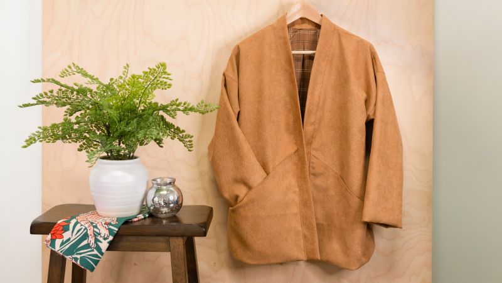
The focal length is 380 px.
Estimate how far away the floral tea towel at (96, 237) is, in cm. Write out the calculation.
Edge pixels: (81, 267), (145, 205)
Real size ≈ 26.5 cm
Apparent size = √((145 − 81)² + (267 − 205)²) = 89 px
Distance from the camera = focal length × real size / apparent size = 380 × 26.5 / 89 = 113.1 cm
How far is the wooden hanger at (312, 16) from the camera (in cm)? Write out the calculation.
Edge pixels: (305, 1), (295, 53)
Real size ≈ 20.7 cm
Apparent size = √((305 − 295)² + (53 − 1)²) = 53 px
Distance from the camera = focal length × real size / apparent size = 380 × 20.7 / 53 = 148.4 cm
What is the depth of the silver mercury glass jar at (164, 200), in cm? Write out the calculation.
Edge pixels: (164, 177), (164, 218)
Real size ≈ 13.0 cm
Apparent size = 218 − 177 = 41 px
Distance from the camera = focal length × real size / apparent size = 380 × 13.0 / 41 = 120.5 cm
